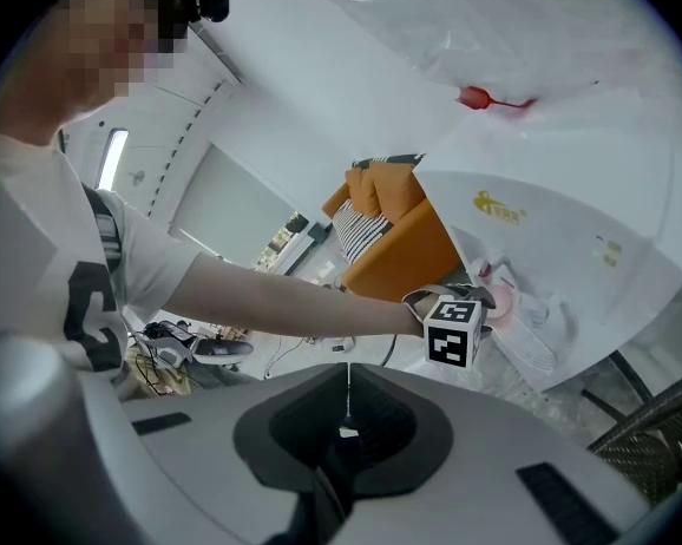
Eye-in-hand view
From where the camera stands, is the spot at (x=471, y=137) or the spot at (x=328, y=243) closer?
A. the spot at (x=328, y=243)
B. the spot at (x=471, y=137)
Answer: B
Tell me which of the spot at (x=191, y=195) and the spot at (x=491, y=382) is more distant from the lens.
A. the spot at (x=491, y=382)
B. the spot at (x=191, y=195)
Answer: B
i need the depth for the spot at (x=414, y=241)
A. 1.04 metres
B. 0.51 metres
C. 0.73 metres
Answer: C
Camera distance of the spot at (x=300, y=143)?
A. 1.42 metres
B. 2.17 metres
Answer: B
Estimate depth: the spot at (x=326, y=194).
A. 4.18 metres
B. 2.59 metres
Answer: B
